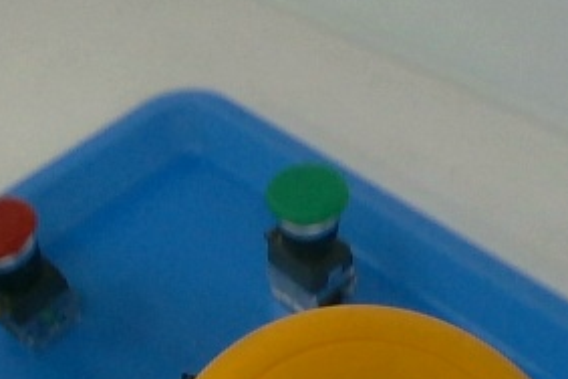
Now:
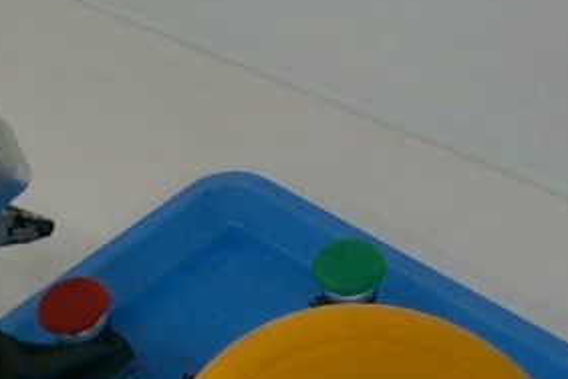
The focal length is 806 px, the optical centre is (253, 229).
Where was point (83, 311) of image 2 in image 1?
[7, 235]
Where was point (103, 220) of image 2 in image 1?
[48, 140]
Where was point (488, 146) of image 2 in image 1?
[473, 74]
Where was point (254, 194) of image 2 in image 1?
[213, 115]
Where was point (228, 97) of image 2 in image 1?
[194, 14]
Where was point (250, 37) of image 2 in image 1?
out of view
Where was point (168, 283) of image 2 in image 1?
[113, 210]
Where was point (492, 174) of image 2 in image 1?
[476, 105]
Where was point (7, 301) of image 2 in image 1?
out of view
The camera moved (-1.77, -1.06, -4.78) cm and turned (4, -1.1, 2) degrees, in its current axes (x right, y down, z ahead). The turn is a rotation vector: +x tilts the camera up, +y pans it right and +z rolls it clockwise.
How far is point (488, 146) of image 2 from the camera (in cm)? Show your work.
Same point in image 1: (473, 74)
Lens distortion: small
Corrected for the turn = (473, 74) rotated by (-4, 1.1, -2) degrees = (483, 123)
Shift in y = 123 - 146 = -23 px
Pixels from centre = 123 - 229 = -106 px
Depth = (focal length * move down - pixels from centre * move ahead) / shift = (806 * (-1.06) - (-106) * (-4.78)) / (-23) = (-854.36 - 506.68) / (-23) = -1361.04 / (-23) = 59.2 cm
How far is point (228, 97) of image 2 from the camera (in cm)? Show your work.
Same point in image 1: (194, 14)
Lens distortion: small
Corrected for the turn = (194, 14) rotated by (-4, 1.1, -2) degrees = (204, 75)
Shift in x = 204 - 228 = -24 px
Pixels from centre = 204 - 253 = -49 px
Depth = (focal length * move right - pixels from centre * move ahead) / shift = (806 * (-1.77) - (-49) * (-4.78)) / (-24) = (-1426.62 - 234.22) / (-24) = -1660.84 / (-24) = 69.2 cm
